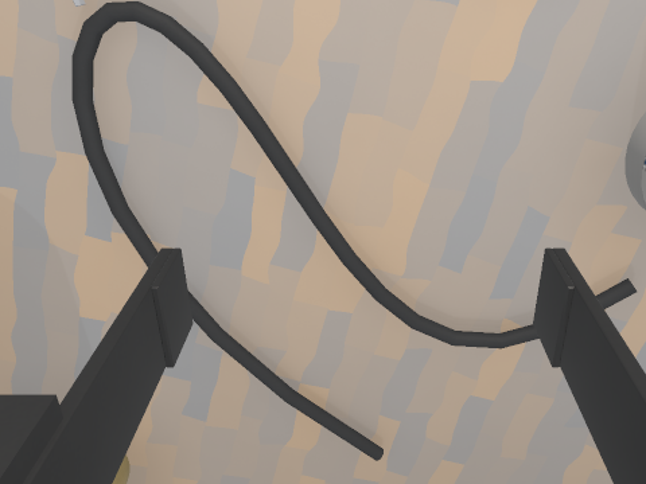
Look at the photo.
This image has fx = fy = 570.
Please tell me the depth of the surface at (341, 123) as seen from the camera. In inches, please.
Approximately 8.4 in.

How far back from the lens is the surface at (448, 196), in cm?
Approximately 22.5 cm.

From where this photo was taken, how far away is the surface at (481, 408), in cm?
Approximately 27.6 cm.

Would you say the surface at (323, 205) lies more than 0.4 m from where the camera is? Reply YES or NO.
NO.

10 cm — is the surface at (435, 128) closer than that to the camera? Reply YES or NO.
NO.

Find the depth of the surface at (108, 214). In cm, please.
Approximately 23.8 cm.

